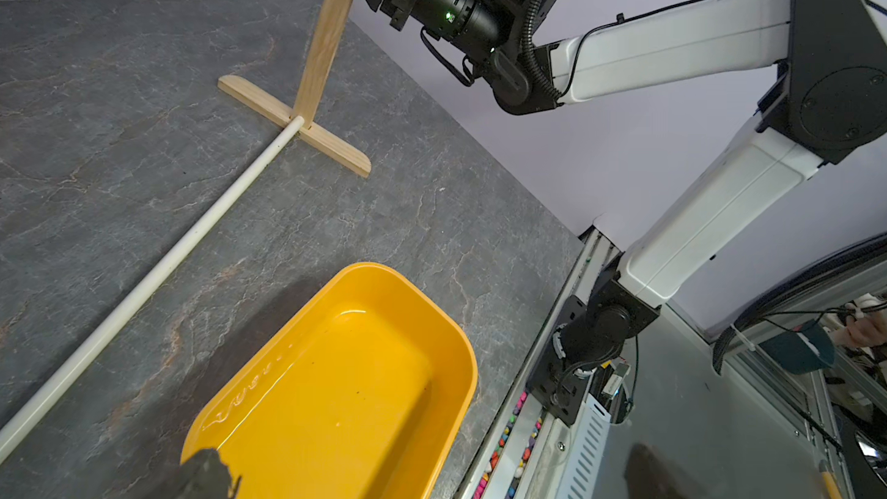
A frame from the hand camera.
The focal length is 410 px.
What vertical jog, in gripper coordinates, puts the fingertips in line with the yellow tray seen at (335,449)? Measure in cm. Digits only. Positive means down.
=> 22.7
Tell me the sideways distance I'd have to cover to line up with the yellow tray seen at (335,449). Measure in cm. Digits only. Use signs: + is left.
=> 7.2
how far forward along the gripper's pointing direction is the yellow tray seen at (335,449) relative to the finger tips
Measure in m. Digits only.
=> 0.180
